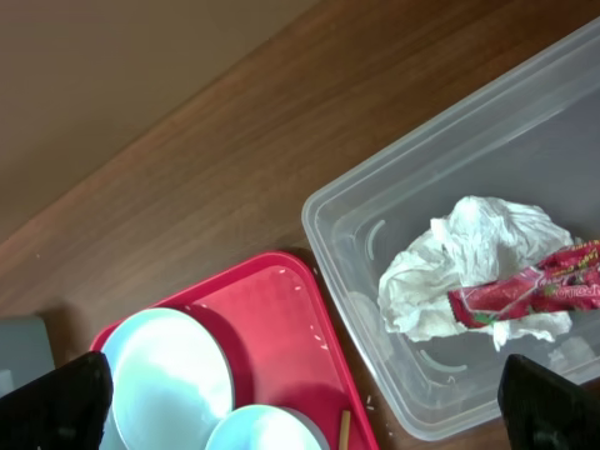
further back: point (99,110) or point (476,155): point (99,110)
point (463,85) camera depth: 39 centimetres
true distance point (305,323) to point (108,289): 26 centimetres
